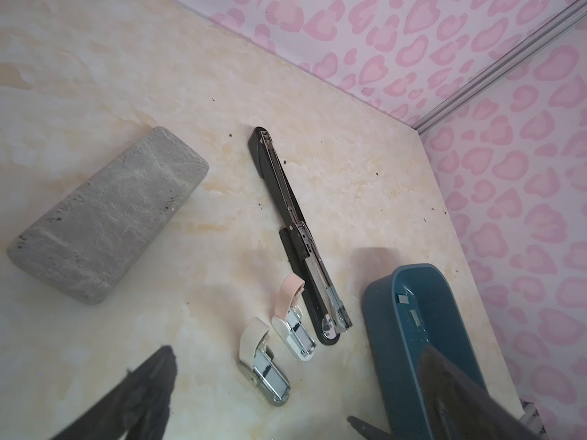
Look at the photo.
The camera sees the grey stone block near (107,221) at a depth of 20 cm.
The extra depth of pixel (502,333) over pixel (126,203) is 41 cm.
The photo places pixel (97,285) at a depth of 18 cm.
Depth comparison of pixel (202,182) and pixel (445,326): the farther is pixel (445,326).
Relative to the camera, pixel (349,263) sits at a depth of 39 cm.
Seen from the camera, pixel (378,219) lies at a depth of 48 cm.
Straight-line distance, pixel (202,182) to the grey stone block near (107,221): 11 cm.
